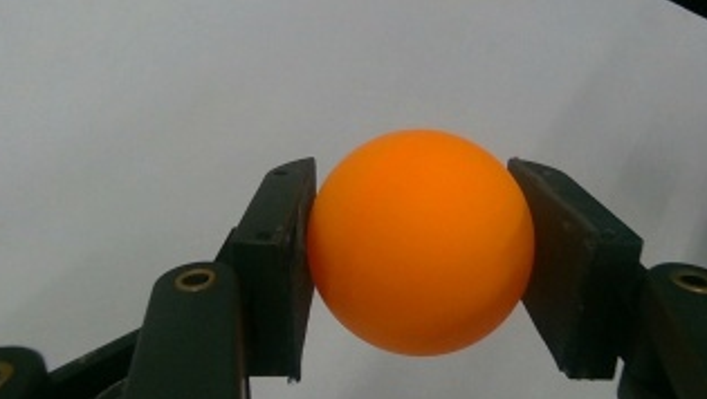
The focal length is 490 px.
Prompt: Which one is less deep in the scene, the spot at pixel (503, 234) or the spot at pixel (687, 122)?
[a] the spot at pixel (687, 122)
[b] the spot at pixel (503, 234)
Response: b

Prompt: which of the orange ball at (423, 240) and the spot at pixel (418, 99) does the camera see from farther away
[a] the spot at pixel (418, 99)
[b] the orange ball at (423, 240)
Response: a

Prompt: how far is the orange ball at (423, 240) from the spot at pixel (28, 135) in real life
[a] 378mm
[b] 201mm
[c] 713mm
[d] 1344mm
Response: b

Prompt: Which is further into the scene, the spot at pixel (295, 101) or the spot at pixel (613, 288)?
[a] the spot at pixel (613, 288)
[b] the spot at pixel (295, 101)
Response: b

Prompt: Tell me how far into the scene the spot at pixel (676, 375) sits, measured from the camera.
[a] 111mm
[b] 60mm
Response: b

Prompt: Quick one: depth of the spot at pixel (28, 135)?
[a] 208mm
[b] 666mm
[c] 116mm
[d] 372mm
Response: a

